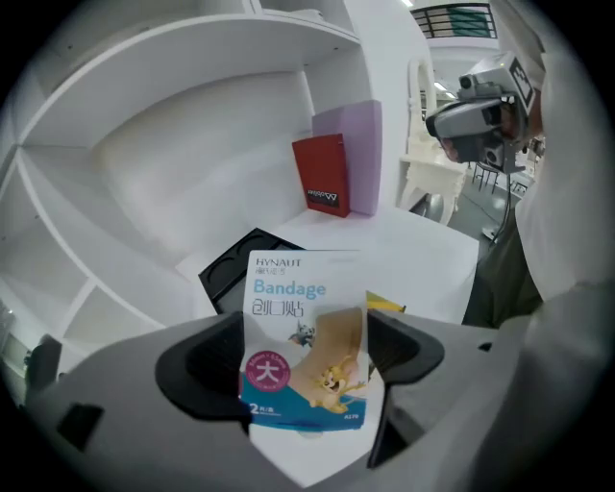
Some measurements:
[request] Depth reading at the small white-and-blue bandage package at pixel [288, 288] in cm? Tell me briefly.
[reply] Roughly 9.5 centimeters.
[request] Depth reading at the surface at [430, 309] in cm? Tell me briefly.
[reply] Roughly 20.7 centimeters.
[request] Depth reading at the surface at [254, 294] in cm? Tell me briefly.
[reply] Roughly 9.4 centimeters.
[request] Depth reading at the surface at [321, 310] in cm? Tell me briefly.
[reply] Roughly 9.1 centimeters.
[request] Depth reading at the surface at [400, 329] in cm? Tell me briefly.
[reply] Roughly 6.1 centimeters.
[request] Depth reading at the surface at [243, 294] in cm? Tell me briefly.
[reply] Roughly 26.6 centimeters.
